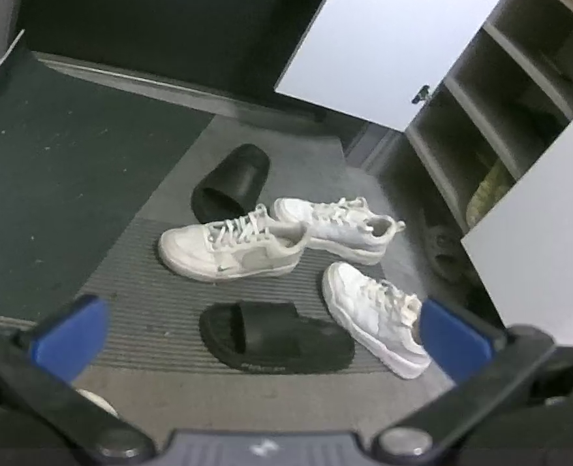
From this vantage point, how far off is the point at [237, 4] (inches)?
41.8 inches, roughly.
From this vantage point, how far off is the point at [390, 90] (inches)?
44.3 inches, roughly.
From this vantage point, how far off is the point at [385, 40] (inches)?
39.7 inches, roughly.
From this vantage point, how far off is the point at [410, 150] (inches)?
51.4 inches, roughly.
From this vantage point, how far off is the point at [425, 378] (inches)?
37.9 inches, roughly.
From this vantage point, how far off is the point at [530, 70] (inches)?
36.1 inches, roughly.
